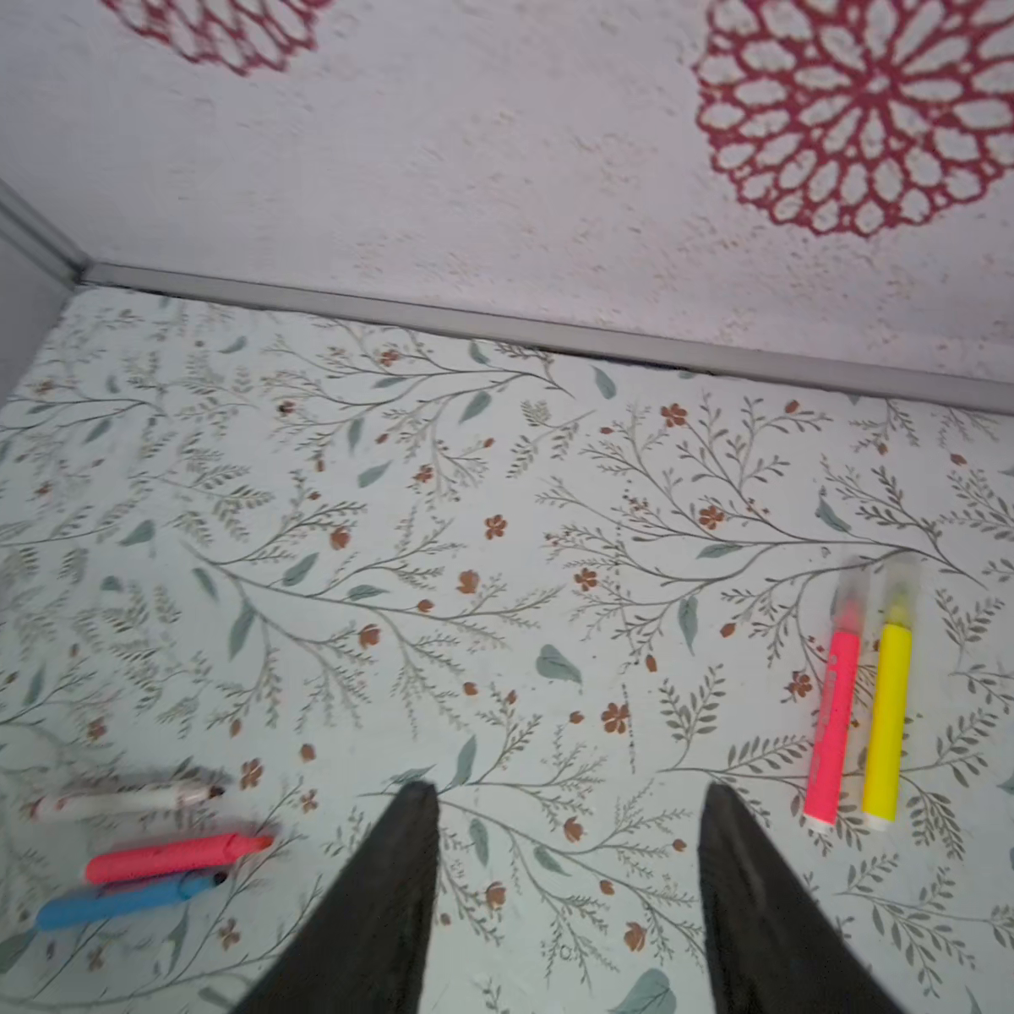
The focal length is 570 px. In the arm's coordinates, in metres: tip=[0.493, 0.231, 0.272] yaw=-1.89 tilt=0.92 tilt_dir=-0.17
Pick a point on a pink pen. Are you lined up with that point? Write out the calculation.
Pink pen: pixel (824, 783)
Going straight down, the gripper lands at: (649, 786)
Offset right in the picture ~ 0.091 m
Offset up in the picture ~ 0.001 m
Picture right, in the arm's axes = (cos(yaw), sin(yaw)) = (cos(-1.89), sin(-1.89)) = (-0.314, -0.949)
Picture up, in the arm's axes = (-sin(yaw), cos(yaw)) = (0.949, -0.314)
Move = offset right * picture right + offset up * picture up = 0.091 * (-0.314, -0.949) + 0.001 * (0.949, -0.314) = (-0.028, -0.087) m
Target = tip + move = (0.493, 0.231) + (-0.028, -0.087) = (0.465, 0.144) m
Length of the move = sqrt((-0.028)**2 + (-0.087)**2) = 0.091 m
Lined up (within 0.02 m)? 0.091 >= 0.02, so no
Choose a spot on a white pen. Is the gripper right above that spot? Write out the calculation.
White pen: pixel (176, 793)
Going straight down, the gripper lands at: (649, 786)
Offset right in the picture ~ -0.291 m
Offset up in the picture ~ -0.002 m
Picture right, in the arm's axes = (cos(yaw), sin(yaw)) = (cos(-1.89), sin(-1.89)) = (-0.314, -0.949)
Picture up, in the arm's axes = (-sin(yaw), cos(yaw)) = (0.949, -0.314)
Move = offset right * picture right + offset up * picture up = -0.291 * (-0.314, -0.949) + (-0.002) * (0.949, -0.314) = (0.089, 0.277) m
Target = tip + move = (0.493, 0.231) + (0.089, 0.277) = (0.582, 0.508) m
Length of the move = sqrt(0.089**2 + 0.277**2) = 0.291 m
Lined up (within 0.02 m)? 0.291 >= 0.02, so no
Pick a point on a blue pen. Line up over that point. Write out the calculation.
Blue pen: pixel (86, 906)
Going straight down, the gripper lands at: (649, 786)
Offset right in the picture ~ -0.334 m
Offset up in the picture ~ -0.059 m
Picture right, in the arm's axes = (cos(yaw), sin(yaw)) = (cos(-1.89), sin(-1.89)) = (-0.314, -0.949)
Picture up, in the arm's axes = (-sin(yaw), cos(yaw)) = (0.949, -0.314)
Move = offset right * picture right + offset up * picture up = -0.334 * (-0.314, -0.949) + (-0.059) * (0.949, -0.314) = (0.049, 0.335) m
Target = tip + move = (0.493, 0.231) + (0.049, 0.335) = (0.542, 0.566) m
Length of the move = sqrt(0.049**2 + 0.335**2) = 0.339 m
Lined up already (within 0.02 m)? 0.339 >= 0.02, so no
